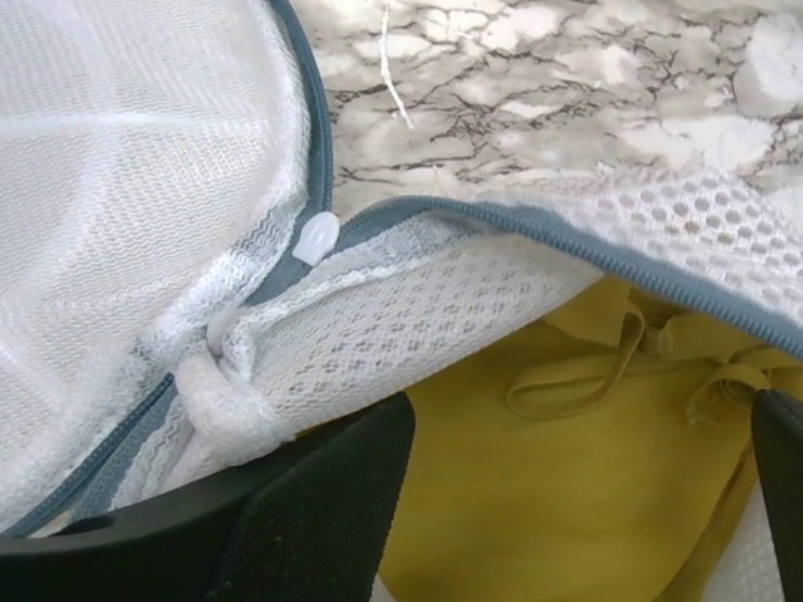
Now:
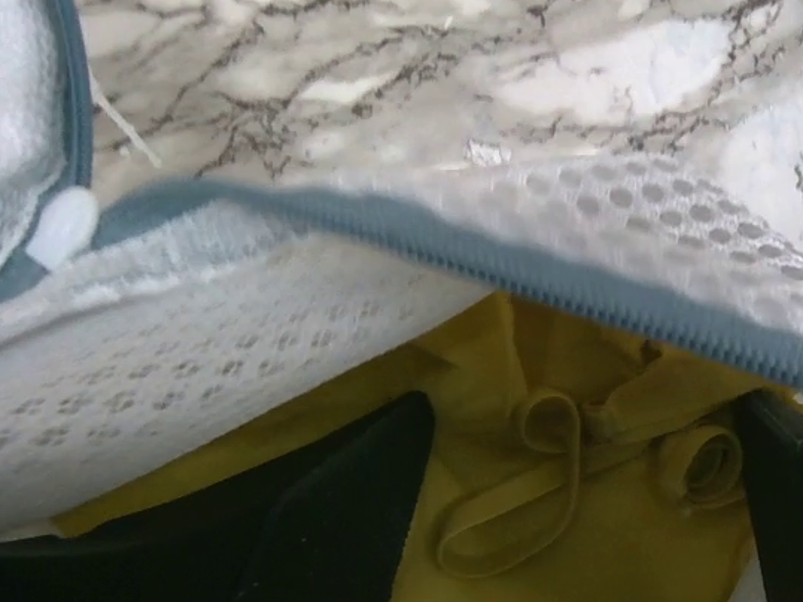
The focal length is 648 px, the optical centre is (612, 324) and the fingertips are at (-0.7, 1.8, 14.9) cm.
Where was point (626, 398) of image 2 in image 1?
[680, 329]
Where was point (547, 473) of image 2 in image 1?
[602, 362]
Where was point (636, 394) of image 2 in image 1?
[689, 329]
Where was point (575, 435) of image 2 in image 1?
[634, 343]
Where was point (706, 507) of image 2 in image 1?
[708, 422]
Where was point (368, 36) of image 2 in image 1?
[548, 81]
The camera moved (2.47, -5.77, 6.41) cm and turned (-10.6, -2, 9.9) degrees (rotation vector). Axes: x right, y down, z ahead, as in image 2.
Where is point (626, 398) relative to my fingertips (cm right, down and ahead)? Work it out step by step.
Same point in image 1: (680, 329)
Lens distortion: small
With the camera's turn undone = (680, 329) rotated by (10.6, 2, -9.9) degrees = (694, 194)
Parallax in y = 194 − 398 = -204 px
Pixels from centre = 194 − 324 = -130 px
Depth = (focal length × move down − pixels from centre × move ahead) / parallax = (648 × (-5.77) − (-130) × 6.41) / (-204) = (-3738.96 − (-833.3)) / (-204) = -2905.66 / (-204) = 14.2 cm
Right of the camera = (x − centre x) × depth / focal length = (626 − 612) × 14.2 / 648 = 0.3 cm
Down from the camera = (y − centre y) × depth / focal length = (398 − 324) × 14.2 / 648 = 1.6 cm
From the fingertips = (right, down, depth) − fingertips = (0.3, 1.6, 14.2) − (-0.7, 1.8, 14.9) = (1.0, -0.2, -0.7) cm
Between the fingers? yes
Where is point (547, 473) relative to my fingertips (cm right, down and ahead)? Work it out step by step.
Same point in image 1: (602, 362)
Lens distortion: small
With the camera's turn undone = (602, 362) rotated by (10.6, 2, -9.9) degrees = (621, 241)
Parallax in y = 241 − 473 = -232 px
Pixels from centre = 241 − 324 = -83 px
Depth = (focal length × move down − pixels from centre × move ahead) / parallax = (648 × (-5.77) − (-83) × 6.41) / (-232) = (-3738.96 − (-532.03)) / (-232) = -3206.93 / (-232) = 13.8 cm
Right of the camera = (x − centre x) × depth / focal length = (547 − 612) × 13.8 / 648 = -1.4 cm
Down from the camera = (y − centre y) × depth / focal length = (473 − 324) × 13.8 / 648 = 3.2 cm
From the fingertips = (right, down, depth) − fingertips = (-1.4, 3.2, 13.8) − (-0.7, 1.8, 14.9) = (-0.7, 1.4, -1.1) cm
Between the fingers? yes
